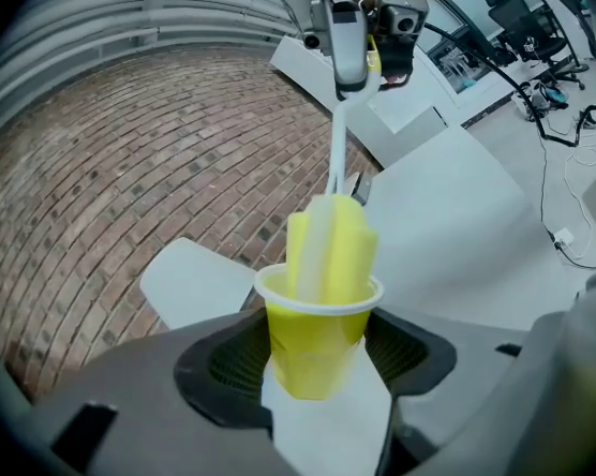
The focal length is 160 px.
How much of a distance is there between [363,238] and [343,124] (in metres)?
0.084

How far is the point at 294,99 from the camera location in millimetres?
975

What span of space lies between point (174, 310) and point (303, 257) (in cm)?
27.4

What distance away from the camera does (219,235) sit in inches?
19.38

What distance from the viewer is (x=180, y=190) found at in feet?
1.524

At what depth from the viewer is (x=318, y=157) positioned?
0.867m

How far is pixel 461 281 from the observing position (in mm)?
168

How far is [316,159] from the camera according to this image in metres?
0.853

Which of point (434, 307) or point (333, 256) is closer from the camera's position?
point (333, 256)

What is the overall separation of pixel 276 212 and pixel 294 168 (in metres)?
0.272

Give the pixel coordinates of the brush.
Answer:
(334,243)

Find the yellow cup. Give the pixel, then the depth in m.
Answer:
(317, 326), 0.062 m

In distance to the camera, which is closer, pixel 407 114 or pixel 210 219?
pixel 210 219

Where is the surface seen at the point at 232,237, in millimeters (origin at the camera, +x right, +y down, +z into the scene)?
(-213, 0, 511)

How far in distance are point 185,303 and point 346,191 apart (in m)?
0.691

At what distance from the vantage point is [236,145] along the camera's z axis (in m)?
0.618

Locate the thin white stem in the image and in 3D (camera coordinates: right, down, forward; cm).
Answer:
(337,149), at (2.5, -5.9, 9.7)

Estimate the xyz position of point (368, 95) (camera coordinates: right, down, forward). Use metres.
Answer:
(0.050, -0.105, 0.088)

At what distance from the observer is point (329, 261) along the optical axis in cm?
7.4

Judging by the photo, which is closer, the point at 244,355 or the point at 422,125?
the point at 244,355
